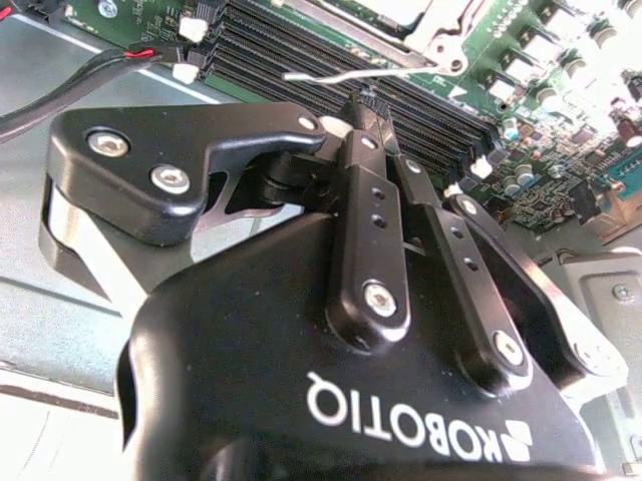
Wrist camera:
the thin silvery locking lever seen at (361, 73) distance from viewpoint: 0.177 m.
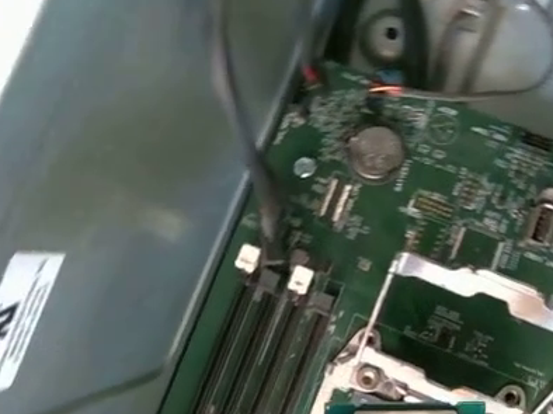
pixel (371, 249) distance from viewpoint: 0.208 m.
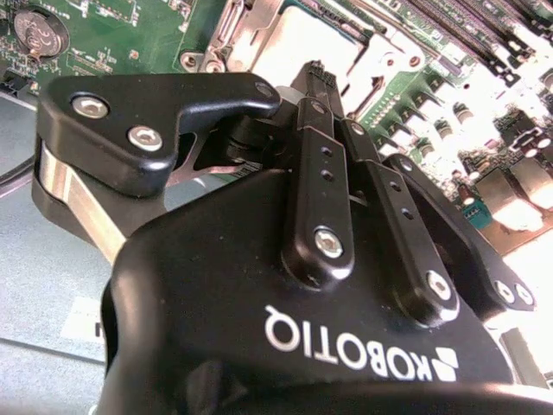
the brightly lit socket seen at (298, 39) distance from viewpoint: 0.152 m.
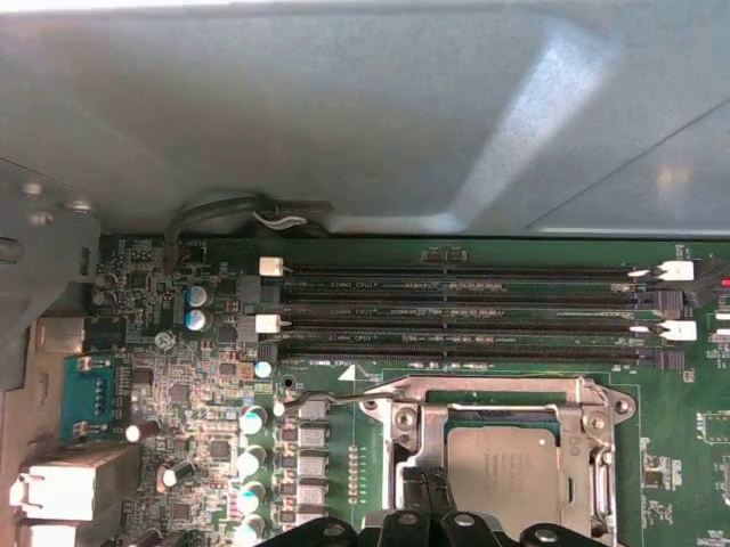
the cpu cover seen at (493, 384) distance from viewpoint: 0.170 m.
